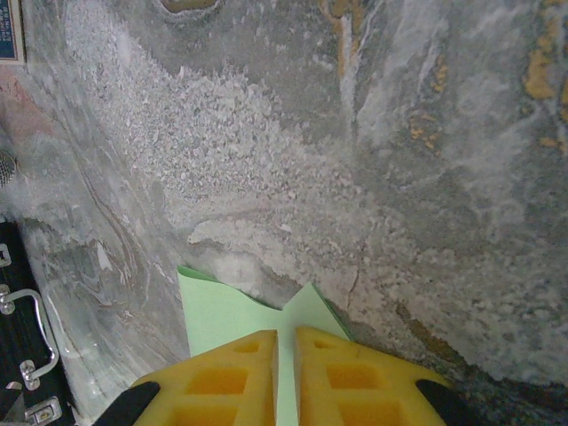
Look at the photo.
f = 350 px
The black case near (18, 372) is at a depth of 40 cm.
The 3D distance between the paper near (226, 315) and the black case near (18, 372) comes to 43 cm.
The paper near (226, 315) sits 12 cm from the camera.
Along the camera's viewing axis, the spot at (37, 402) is 41 cm out.
